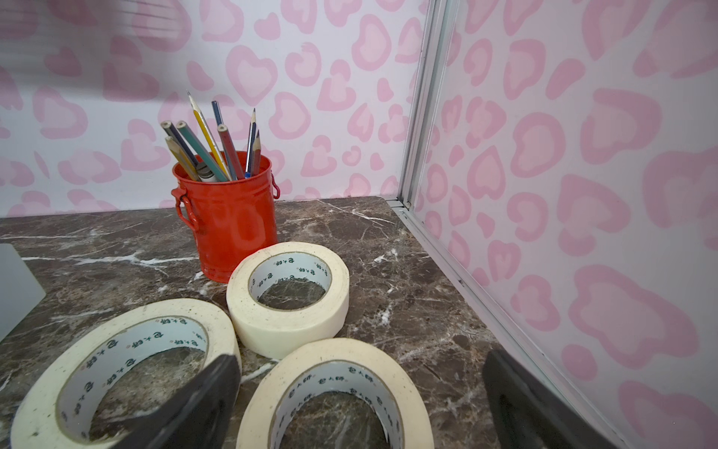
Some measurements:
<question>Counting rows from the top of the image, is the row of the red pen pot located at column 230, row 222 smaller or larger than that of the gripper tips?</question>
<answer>smaller</answer>
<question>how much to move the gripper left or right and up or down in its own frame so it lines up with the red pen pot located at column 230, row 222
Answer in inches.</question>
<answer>5.0 to the left, then 0.8 down</answer>
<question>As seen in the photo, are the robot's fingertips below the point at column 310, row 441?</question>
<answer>no</answer>
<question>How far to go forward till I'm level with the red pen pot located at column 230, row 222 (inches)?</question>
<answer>6.4</answer>
